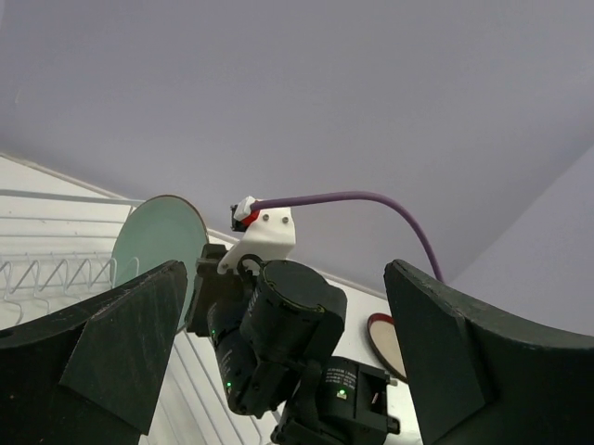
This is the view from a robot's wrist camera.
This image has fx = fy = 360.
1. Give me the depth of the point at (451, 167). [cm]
86.4 cm
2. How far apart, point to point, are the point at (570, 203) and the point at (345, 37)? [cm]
69.6 cm
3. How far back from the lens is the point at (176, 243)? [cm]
47.3 cm
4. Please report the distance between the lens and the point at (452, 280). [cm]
110.6 cm
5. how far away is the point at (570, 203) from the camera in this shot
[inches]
35.1 in
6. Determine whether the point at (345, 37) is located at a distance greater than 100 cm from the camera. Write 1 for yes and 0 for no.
0
